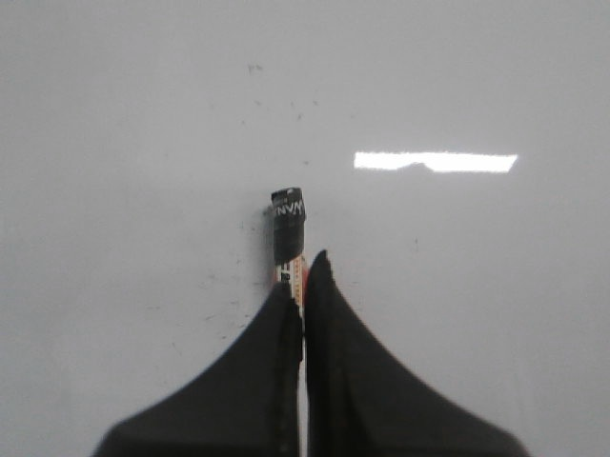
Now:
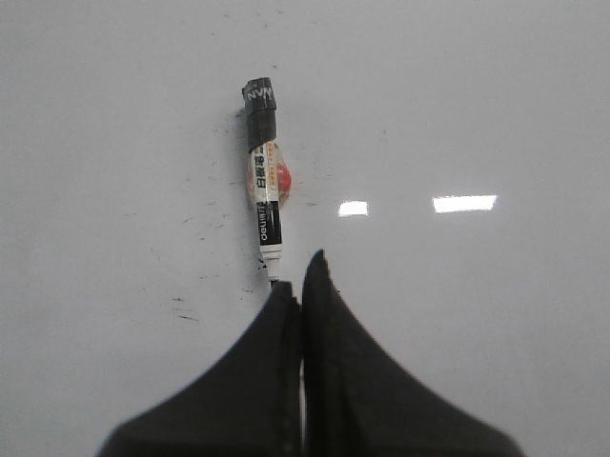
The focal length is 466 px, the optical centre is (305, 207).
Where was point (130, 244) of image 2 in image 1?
[151, 337]
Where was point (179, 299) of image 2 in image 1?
hidden
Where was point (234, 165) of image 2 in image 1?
[259, 264]
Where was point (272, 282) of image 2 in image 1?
hidden
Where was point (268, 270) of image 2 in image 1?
hidden
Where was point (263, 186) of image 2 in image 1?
hidden
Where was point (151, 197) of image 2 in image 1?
[173, 291]
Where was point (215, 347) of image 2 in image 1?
hidden
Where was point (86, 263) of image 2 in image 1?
[108, 352]
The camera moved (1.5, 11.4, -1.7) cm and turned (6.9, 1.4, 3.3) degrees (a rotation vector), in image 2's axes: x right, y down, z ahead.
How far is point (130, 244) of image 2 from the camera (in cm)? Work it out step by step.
Match in image 1: (151, 337)
Lens distortion: small
Without the rotation = (151, 337) rotated by (-6.9, -1.4, -3.3) degrees = (141, 411)
Shift in y = 411 - 244 = 167 px
Pixels from centre = 411 - 207 = 204 px
Depth = (focal length * move down - pixels from centre * move ahead) / shift = (466 * 11.4 - 204 * (-1.7)) / 167 = (5312.4 - (-346.8)) / 167 = 5659.2 / 167 = 33.9 cm
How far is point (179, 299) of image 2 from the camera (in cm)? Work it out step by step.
Match in image 1: hidden, so can't triangulate
Depth by eye ~ 33.5 cm
